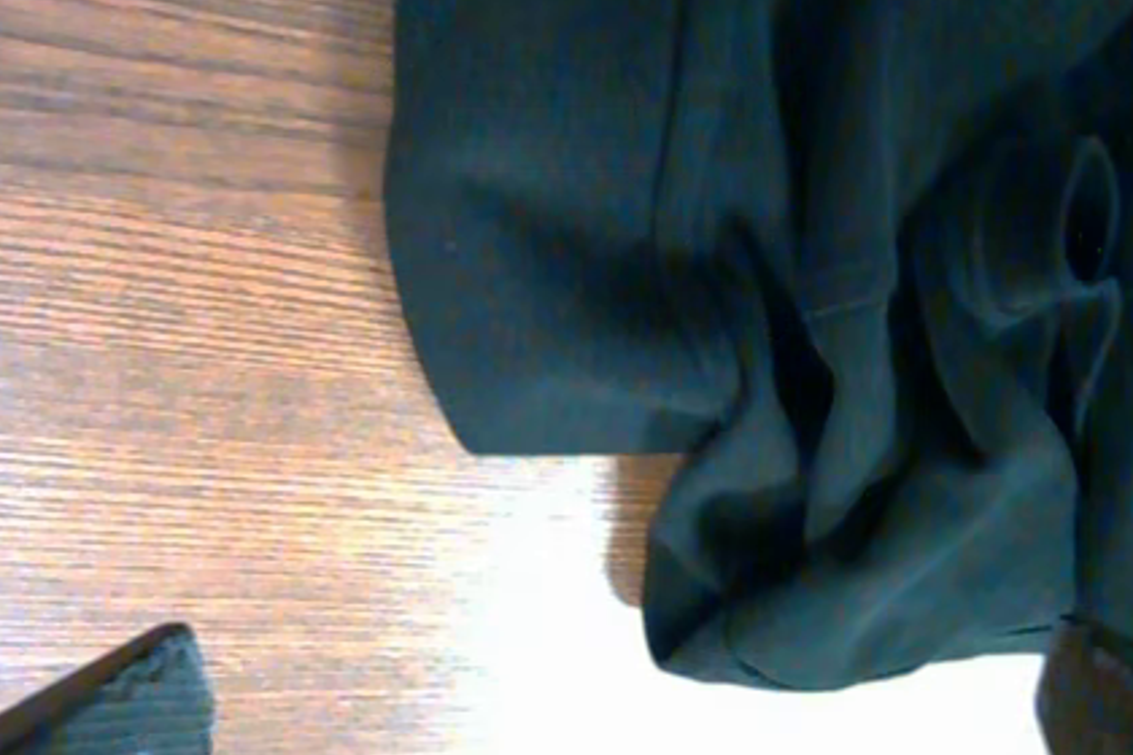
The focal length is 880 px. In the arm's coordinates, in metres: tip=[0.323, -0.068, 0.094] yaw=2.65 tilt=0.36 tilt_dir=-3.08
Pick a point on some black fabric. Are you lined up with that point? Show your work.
Black fabric: at (932, 198)
Where the gripper would land: (488, 400)
Error right in the picture: about 0.106 m
Error up in the picture: about 0.040 m
Picture right, in the arm's axes = (cos(yaw), sin(yaw)) = (cos(2.65), sin(2.65)) = (-0.882, 0.472)
Picture up, in the arm's axes = (-sin(yaw), cos(yaw)) = (-0.472, -0.882)
Move = error right * picture right + error up * picture up = 0.106 * (-0.882, 0.472) + 0.040 * (-0.472, -0.882) = (-0.112, 0.015) m
New position = tip + move = (0.323, -0.068) + (-0.112, 0.015) = (0.211, -0.053) m
Distance to move = sqrt((-0.112)^2 + 0.015^2) = 0.113 m
Lined up (within 0.02 m)? 0.113 >= 0.02, so no
